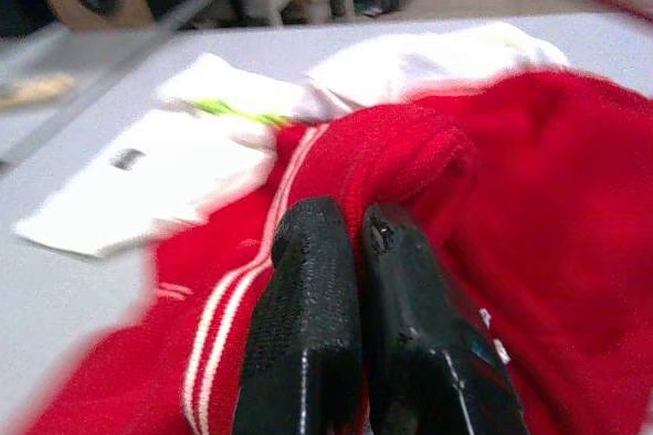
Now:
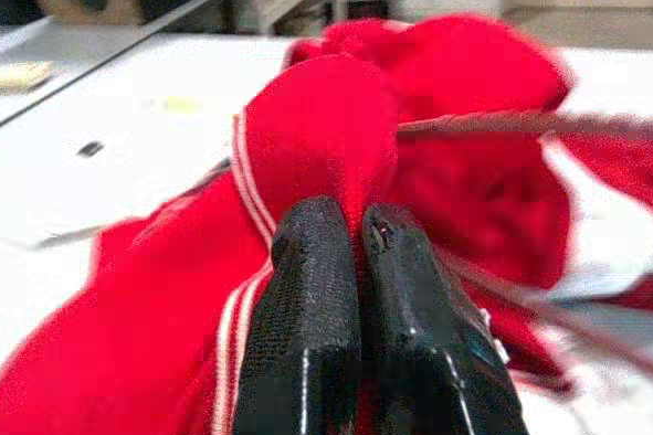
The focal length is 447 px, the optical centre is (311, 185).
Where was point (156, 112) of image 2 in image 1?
[179, 115]
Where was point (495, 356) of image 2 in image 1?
on the gripper
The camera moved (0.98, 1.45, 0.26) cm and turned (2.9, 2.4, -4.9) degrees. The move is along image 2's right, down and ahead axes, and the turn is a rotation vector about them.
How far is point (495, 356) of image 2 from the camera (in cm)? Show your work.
Match in image 1: it moves with the camera, so can't triangulate
Depth ≈ 6.1 cm
